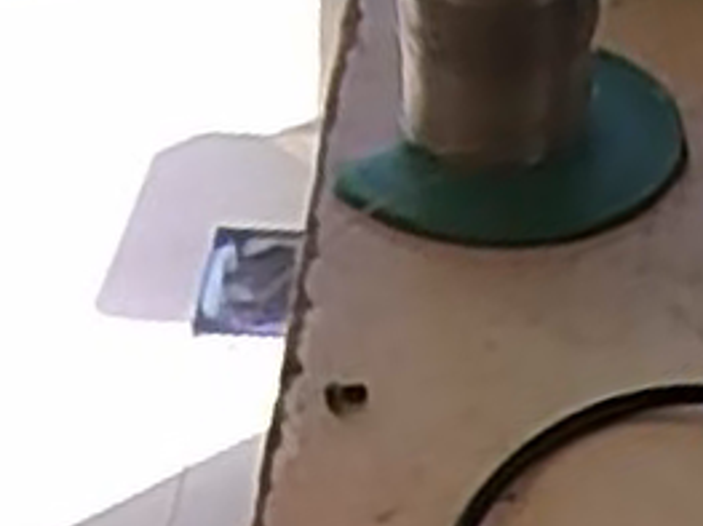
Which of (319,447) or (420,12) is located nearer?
(319,447)

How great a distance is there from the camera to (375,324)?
0.318 metres

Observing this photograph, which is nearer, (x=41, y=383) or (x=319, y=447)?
(x=319, y=447)

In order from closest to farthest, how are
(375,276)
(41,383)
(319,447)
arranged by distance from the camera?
(319,447)
(375,276)
(41,383)

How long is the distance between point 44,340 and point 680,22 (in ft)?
3.561

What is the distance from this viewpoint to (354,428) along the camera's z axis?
0.981 ft

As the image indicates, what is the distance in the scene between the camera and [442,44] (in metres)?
0.335

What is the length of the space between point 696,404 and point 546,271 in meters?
0.042

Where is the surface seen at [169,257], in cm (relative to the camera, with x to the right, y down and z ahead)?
(-13.3, -0.4, 142.8)

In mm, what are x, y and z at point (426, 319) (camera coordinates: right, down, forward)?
(12, 9, 319)

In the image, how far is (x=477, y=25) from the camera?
0.329m

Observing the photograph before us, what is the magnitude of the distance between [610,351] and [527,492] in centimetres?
3.5

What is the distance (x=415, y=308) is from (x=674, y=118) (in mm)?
72

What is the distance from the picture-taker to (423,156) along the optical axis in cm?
34.5

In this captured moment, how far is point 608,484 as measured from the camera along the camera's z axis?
0.944 ft

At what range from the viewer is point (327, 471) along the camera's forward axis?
294 millimetres

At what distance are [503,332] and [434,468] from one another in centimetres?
3.5

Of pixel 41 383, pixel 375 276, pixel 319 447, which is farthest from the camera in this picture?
pixel 41 383

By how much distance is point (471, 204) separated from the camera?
0.339 m

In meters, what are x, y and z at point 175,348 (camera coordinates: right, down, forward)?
(-0.130, 0.063, 1.439)

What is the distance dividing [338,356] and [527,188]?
5.3 cm

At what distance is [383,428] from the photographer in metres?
0.298
